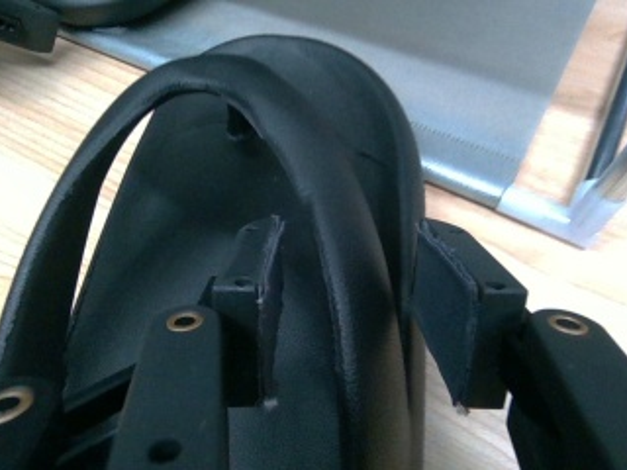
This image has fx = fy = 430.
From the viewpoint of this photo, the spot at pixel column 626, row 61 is 8.6 inches away.
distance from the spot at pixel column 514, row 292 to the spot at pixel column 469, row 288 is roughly 0.3 inches
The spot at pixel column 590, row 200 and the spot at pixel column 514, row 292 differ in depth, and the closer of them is the spot at pixel column 514, row 292.
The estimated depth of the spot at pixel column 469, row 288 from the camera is 3.0 inches.
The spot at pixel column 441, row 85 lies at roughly 8.6 inches from the camera.
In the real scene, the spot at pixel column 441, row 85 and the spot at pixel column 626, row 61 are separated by 3.7 inches, point to point.
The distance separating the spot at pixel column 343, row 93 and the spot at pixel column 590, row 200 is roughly 4.0 inches.
